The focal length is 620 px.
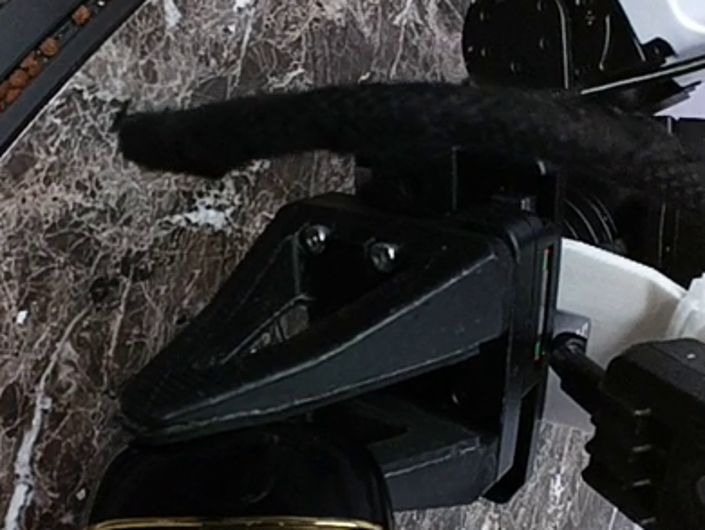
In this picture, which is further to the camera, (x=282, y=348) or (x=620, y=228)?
(x=620, y=228)

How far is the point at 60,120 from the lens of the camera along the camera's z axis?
0.21m

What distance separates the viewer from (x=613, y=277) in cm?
14.1

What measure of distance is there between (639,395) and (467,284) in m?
0.04

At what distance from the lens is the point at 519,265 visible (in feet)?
0.42

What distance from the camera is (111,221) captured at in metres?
0.23

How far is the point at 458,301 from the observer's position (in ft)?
0.40

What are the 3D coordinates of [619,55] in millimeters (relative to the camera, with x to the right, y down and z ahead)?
(86, -67, 180)

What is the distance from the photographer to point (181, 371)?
4.41 inches

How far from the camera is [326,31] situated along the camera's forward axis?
316 mm

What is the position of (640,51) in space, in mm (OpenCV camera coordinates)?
(93, -68, 176)

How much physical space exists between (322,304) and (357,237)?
0.02 metres

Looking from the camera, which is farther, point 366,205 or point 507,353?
point 366,205

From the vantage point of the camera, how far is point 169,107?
0.809 feet

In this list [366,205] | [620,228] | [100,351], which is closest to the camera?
[366,205]

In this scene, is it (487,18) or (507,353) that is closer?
(507,353)

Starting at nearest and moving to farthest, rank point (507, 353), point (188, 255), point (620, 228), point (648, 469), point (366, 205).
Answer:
point (648, 469) < point (507, 353) < point (366, 205) < point (620, 228) < point (188, 255)

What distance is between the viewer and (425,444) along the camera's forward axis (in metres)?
0.14

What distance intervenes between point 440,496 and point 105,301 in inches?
5.80

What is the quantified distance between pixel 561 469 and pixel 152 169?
1.343ft

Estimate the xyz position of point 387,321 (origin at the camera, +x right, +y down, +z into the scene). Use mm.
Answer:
(7, 11, 116)

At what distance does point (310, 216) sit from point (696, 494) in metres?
0.11

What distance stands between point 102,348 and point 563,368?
164 millimetres
